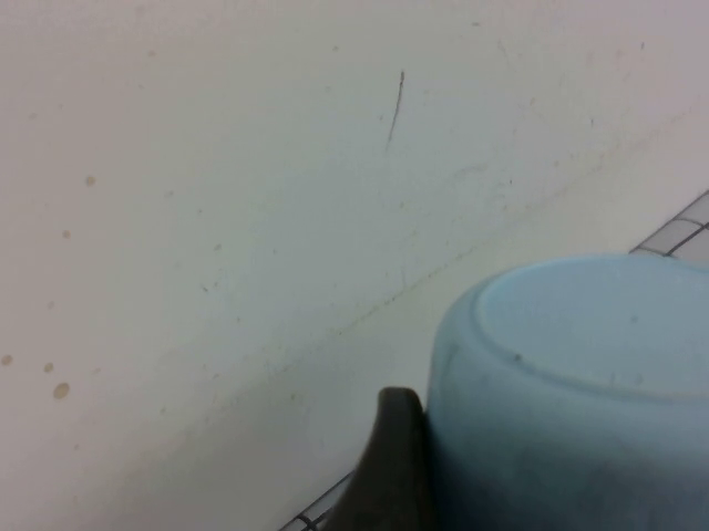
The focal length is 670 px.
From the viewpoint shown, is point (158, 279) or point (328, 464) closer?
point (158, 279)

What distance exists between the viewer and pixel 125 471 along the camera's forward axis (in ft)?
0.814

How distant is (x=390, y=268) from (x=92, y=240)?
126 millimetres

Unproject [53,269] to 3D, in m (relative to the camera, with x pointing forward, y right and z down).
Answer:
(0.197, -0.088, -0.001)

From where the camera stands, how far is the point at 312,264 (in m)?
0.261

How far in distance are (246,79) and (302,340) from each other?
115 millimetres

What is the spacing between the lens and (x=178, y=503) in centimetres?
27.5

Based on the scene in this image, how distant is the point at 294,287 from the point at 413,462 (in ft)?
0.581

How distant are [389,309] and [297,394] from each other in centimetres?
5.5

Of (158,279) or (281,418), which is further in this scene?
(281,418)

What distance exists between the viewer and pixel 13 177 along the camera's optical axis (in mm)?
178

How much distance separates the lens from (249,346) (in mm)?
261

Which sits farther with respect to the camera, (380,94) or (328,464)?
(328,464)

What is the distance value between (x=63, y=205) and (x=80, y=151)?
0.016m

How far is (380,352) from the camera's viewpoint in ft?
1.031

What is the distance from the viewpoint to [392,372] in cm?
32.8

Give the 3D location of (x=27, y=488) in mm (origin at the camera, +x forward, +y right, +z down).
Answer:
(223, -108, 71)

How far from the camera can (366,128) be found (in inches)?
9.46

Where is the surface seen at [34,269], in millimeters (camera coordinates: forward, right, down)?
(193, -92, -1)

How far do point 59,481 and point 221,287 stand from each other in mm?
85

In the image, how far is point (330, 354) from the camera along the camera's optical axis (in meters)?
0.294
